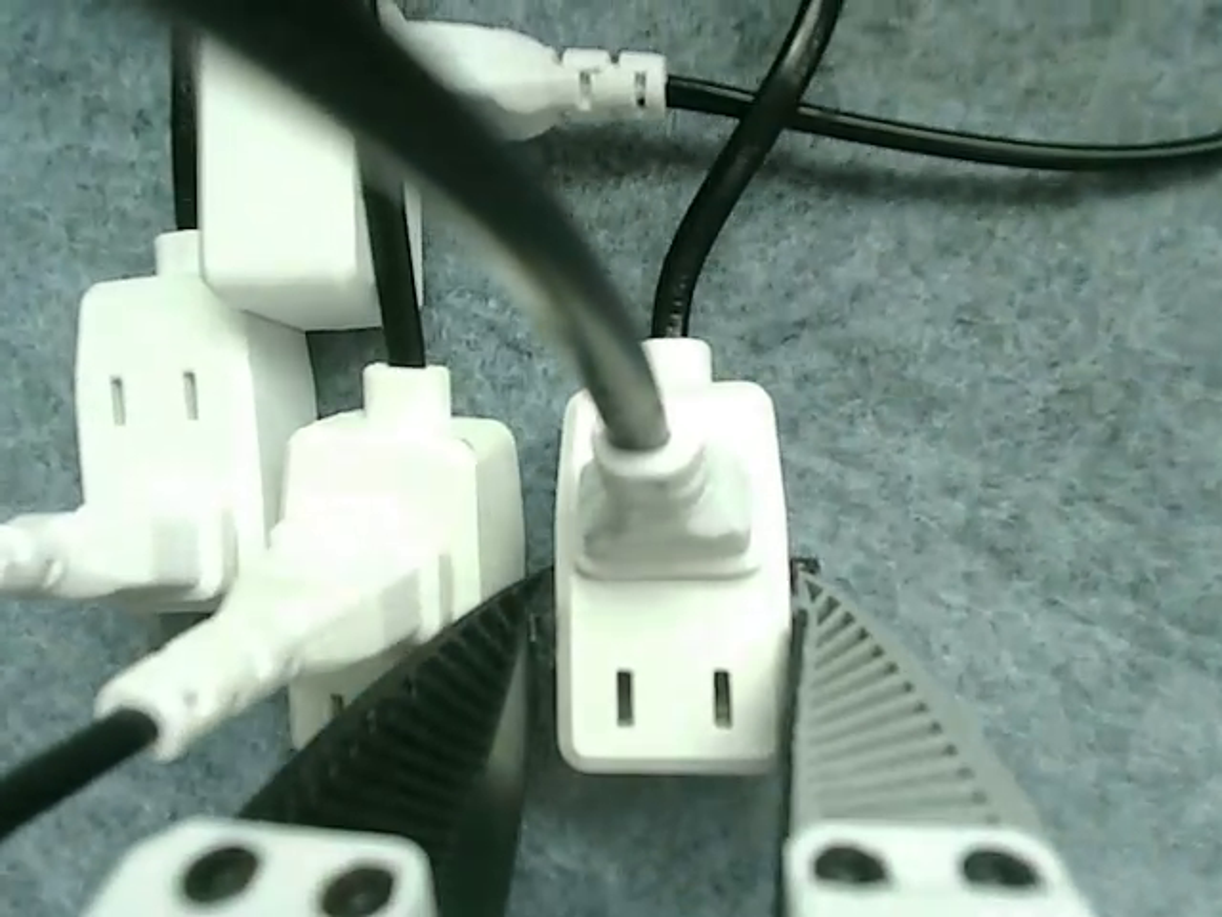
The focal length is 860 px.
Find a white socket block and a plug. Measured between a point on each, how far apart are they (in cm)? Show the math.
White socket block: at (281, 209), depth ≈ 10.9 cm
Plug: at (673, 535), depth ≈ 9.5 cm
Gap in the image plane ≈ 6.3 cm
Depth gap = 10.9 - 9.5 = 1.4 cm
Straight-line distance = √(gap in the image plane² + depth gap²) = √(6.3² + 1.4²) = 6.5 cm
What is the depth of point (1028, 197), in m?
0.12
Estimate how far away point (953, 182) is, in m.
0.12
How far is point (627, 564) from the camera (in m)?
0.10
